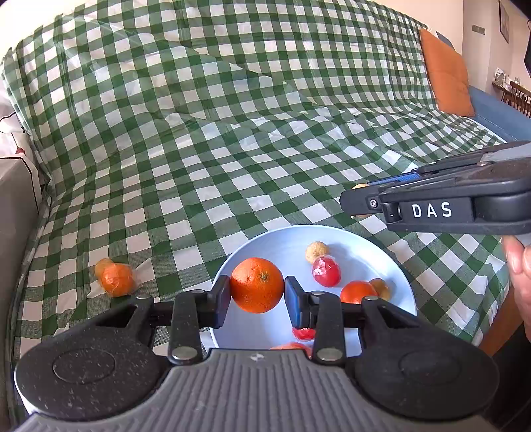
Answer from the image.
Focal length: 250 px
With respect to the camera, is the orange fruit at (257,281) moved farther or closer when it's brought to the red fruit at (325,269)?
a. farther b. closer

a

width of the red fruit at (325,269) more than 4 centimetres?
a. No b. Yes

a

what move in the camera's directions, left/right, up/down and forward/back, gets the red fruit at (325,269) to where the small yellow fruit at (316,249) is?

Left by 0.4 centimetres, then up by 1.6 centimetres, then forward by 2.7 centimetres.

